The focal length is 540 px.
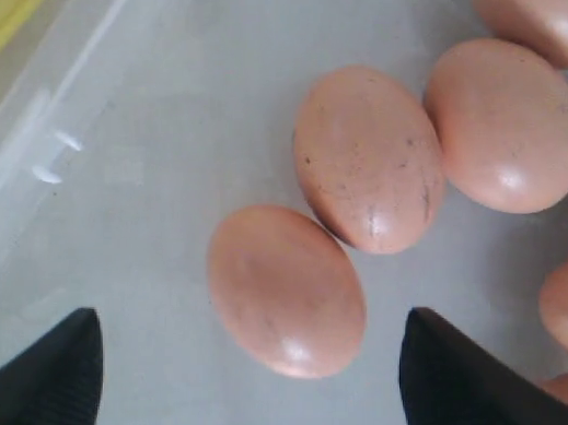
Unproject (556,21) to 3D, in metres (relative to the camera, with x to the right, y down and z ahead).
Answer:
(0.076, -0.054, 0.156)

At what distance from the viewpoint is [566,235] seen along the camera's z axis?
0.21 meters

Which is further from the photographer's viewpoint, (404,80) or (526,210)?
(404,80)

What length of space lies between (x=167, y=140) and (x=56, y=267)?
59mm

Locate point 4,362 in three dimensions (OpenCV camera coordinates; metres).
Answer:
(-0.097, 0.052, 0.186)

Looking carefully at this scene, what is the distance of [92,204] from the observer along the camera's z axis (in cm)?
18.5

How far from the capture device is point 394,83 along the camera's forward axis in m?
0.16

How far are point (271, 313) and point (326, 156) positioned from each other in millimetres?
45

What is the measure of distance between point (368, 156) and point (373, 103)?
1.6 centimetres

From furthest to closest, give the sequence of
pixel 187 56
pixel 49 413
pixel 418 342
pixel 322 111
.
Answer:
pixel 187 56
pixel 322 111
pixel 418 342
pixel 49 413

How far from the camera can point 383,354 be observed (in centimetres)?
20.8

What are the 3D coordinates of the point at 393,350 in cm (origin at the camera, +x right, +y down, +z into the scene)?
(4.1, 5.2, 20.8)

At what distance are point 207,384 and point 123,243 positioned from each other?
60 millimetres

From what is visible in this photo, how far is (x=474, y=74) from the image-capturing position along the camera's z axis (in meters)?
0.15

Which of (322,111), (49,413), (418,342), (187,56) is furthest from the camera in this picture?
(187,56)

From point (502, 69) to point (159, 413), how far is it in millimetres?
161

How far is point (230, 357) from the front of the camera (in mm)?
198

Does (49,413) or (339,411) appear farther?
(339,411)

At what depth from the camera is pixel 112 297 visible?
0.620ft

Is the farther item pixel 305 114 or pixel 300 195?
pixel 300 195

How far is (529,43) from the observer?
0.536 feet

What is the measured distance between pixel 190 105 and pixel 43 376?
0.389 feet

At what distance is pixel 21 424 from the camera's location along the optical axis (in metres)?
0.08
